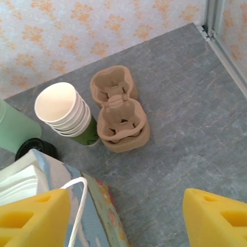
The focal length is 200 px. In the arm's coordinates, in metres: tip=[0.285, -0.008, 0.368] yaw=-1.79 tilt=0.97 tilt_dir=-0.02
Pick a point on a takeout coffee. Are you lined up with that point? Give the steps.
Takeout coffee: pixel (67, 110)
Where the gripper would land if it went straight down: (175, 220)
Offset right in the image: about -0.174 m
Offset up in the image: about 0.188 m
Image right, in the arm's axes = (cos(yaw), sin(yaw)) = (cos(-1.79), sin(-1.79)) = (-0.217, -0.976)
Image up, in the arm's axes = (-sin(yaw), cos(yaw)) = (0.976, -0.217)
Move = offset right * image right + offset up * image up = -0.174 * (-0.217, -0.976) + 0.188 * (0.976, -0.217) = (0.221, 0.129) m
New position = tip + move = (0.285, -0.008) + (0.221, 0.129) = (0.506, 0.121) m
Length of the move = sqrt(0.221^2 + 0.129^2) = 0.256 m
Lined up (within 0.02 m)? 0.256 >= 0.02, so no
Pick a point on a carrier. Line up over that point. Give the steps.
Carrier: pixel (118, 118)
Where the gripper would land if it went straight down: (175, 220)
Offset right in the image: about -0.100 m
Offset up in the image: about 0.208 m
Image right, in the arm's axes = (cos(yaw), sin(yaw)) = (cos(-1.79), sin(-1.79)) = (-0.217, -0.976)
Image up, in the arm's axes = (-sin(yaw), cos(yaw)) = (0.976, -0.217)
Move = offset right * image right + offset up * image up = -0.100 * (-0.217, -0.976) + 0.208 * (0.976, -0.217) = (0.225, 0.052) m
New position = tip + move = (0.285, -0.008) + (0.225, 0.052) = (0.510, 0.044) m
Length of the move = sqrt(0.225^2 + 0.052^2) = 0.231 m
Lined up before the move (within 0.02 m)? 0.231 >= 0.02, so no
